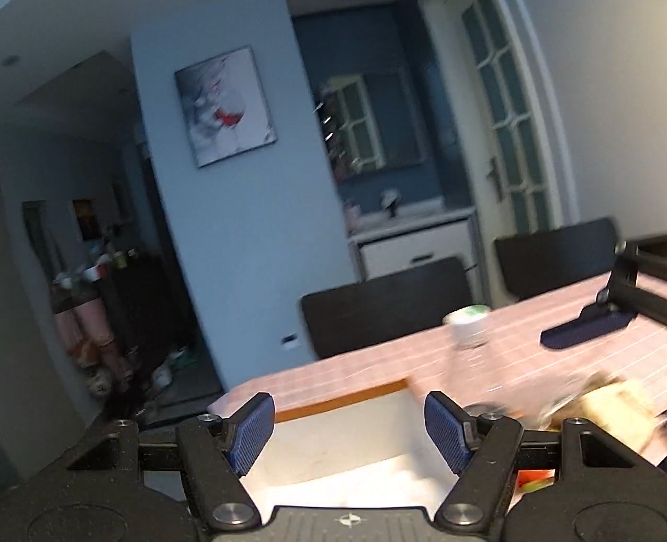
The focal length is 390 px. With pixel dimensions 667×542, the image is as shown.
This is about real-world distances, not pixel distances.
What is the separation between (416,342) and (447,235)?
4.956 feet

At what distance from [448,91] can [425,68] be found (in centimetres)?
34.2

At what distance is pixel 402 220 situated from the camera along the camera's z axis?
2352 millimetres

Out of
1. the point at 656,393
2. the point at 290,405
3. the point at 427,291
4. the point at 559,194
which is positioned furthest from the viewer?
the point at 559,194

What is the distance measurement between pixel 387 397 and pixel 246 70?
6.354ft

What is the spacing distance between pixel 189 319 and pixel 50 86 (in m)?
2.630

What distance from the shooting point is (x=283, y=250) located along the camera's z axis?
2060 mm

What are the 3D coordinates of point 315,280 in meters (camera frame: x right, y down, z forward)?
(-0.098, 0.049, 2.101)

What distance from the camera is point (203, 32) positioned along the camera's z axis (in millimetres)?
1775

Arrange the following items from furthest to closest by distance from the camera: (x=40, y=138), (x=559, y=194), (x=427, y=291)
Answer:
(x=40, y=138)
(x=559, y=194)
(x=427, y=291)

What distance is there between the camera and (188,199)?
1962 millimetres

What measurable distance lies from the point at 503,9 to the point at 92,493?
177.0cm

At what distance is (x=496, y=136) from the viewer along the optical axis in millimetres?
1893

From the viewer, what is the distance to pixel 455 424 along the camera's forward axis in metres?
0.100

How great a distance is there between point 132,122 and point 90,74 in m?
1.420

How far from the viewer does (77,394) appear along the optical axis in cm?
217.6

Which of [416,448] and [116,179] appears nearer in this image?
[416,448]

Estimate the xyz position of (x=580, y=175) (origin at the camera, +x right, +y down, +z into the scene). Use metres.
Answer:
(0.903, -0.374, 1.201)

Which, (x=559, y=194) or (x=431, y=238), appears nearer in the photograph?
(x=559, y=194)

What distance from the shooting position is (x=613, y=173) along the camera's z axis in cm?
102.7

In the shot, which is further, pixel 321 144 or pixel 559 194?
pixel 321 144

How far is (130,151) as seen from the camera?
12.466 feet

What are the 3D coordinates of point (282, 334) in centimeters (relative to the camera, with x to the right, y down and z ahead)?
(-28.7, 34.8, 214.2)
